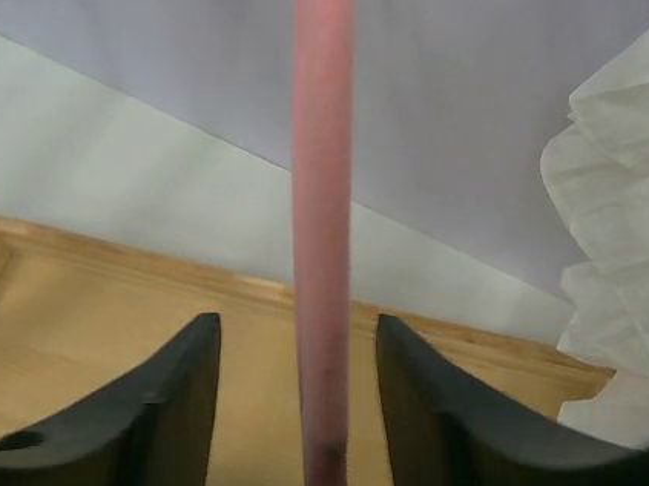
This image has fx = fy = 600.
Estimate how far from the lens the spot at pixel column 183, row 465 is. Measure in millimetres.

Estimated at 101 millimetres.

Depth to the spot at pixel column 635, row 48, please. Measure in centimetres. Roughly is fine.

Estimated at 25 centimetres.

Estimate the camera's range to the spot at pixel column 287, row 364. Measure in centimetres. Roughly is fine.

It's roughly 52 centimetres from the lens.

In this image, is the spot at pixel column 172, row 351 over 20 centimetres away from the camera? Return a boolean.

False

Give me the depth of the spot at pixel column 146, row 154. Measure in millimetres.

Roughly 627 millimetres.

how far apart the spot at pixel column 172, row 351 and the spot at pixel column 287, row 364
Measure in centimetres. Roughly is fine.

approx 42 centimetres

